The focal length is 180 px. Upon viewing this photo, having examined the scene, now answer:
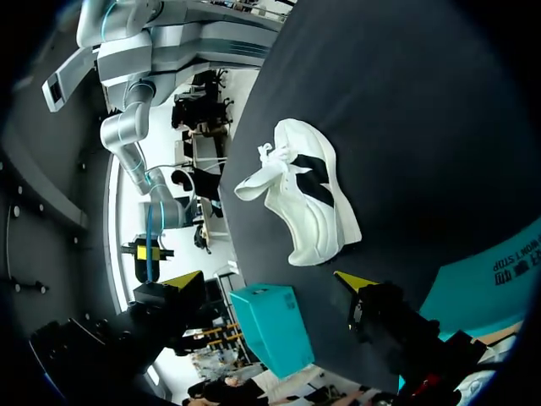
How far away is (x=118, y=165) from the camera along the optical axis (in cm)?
269.3

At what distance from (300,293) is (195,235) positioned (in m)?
2.851

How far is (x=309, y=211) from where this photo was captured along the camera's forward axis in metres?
0.258

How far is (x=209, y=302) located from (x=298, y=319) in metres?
2.387

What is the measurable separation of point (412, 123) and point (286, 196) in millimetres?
220

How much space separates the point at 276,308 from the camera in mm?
452

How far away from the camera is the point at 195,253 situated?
290.6 centimetres

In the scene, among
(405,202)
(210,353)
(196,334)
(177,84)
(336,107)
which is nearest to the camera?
(405,202)

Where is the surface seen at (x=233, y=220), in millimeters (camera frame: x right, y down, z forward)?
(-193, 71, 964)

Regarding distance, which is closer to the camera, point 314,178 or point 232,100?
point 314,178

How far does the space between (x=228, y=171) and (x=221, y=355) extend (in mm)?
3200

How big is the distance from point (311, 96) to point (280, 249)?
0.425 meters

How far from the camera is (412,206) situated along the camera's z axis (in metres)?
0.181

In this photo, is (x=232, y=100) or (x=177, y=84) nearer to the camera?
(x=177, y=84)

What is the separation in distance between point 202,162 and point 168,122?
162.1cm

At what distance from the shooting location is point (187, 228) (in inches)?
118.15

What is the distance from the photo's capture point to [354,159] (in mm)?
260

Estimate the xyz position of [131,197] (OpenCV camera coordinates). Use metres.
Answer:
(-2.685, -0.191, 2.729)

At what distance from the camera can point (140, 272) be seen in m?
0.318

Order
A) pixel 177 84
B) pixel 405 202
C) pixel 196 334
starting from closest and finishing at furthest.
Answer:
pixel 405 202 → pixel 177 84 → pixel 196 334

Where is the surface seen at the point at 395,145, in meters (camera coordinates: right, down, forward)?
(0.174, -0.086, 0.190)

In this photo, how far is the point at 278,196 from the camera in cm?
29.4

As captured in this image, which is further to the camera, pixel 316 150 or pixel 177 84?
pixel 177 84
